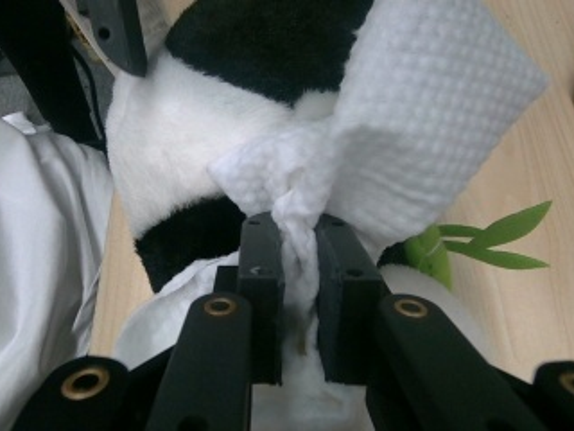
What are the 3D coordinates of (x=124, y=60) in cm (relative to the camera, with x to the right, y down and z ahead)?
(-4.8, -4.6, 11.1)

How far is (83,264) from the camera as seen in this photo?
0.320 meters

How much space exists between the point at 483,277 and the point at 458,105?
16.3 cm

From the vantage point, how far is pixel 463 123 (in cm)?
9.5

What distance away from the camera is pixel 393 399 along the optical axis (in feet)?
0.213

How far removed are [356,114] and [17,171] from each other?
336 millimetres

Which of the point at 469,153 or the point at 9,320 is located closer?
the point at 469,153

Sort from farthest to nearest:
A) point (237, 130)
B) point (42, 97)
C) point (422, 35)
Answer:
point (42, 97), point (237, 130), point (422, 35)

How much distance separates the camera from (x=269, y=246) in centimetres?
8.6

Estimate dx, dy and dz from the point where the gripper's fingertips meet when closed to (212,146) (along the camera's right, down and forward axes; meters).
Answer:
(-0.025, -0.031, 0.022)

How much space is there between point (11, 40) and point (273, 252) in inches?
17.65

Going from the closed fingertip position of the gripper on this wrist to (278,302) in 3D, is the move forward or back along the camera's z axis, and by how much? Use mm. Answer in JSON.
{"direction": "back", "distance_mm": 37}

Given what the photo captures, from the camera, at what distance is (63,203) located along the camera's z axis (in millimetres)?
328

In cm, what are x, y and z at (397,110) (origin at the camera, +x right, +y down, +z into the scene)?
(2.4, -2.3, 8.9)

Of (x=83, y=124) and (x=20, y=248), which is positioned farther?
(x=83, y=124)

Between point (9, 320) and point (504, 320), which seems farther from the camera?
point (9, 320)

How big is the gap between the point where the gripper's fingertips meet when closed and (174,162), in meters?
0.055

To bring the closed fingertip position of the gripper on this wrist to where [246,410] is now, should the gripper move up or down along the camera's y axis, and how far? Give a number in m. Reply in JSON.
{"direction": "down", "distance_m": 0.019}

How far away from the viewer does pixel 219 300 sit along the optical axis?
0.228 ft

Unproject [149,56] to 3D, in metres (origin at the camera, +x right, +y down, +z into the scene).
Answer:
(-0.051, -0.060, 0.142)

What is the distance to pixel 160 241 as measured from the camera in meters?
0.160

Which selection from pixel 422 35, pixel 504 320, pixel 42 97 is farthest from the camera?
pixel 42 97

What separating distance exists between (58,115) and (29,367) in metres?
0.342

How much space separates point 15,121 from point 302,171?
48.96 inches

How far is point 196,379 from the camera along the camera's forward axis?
0.170ft

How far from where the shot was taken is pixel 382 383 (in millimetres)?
69

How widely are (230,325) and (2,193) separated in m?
0.333
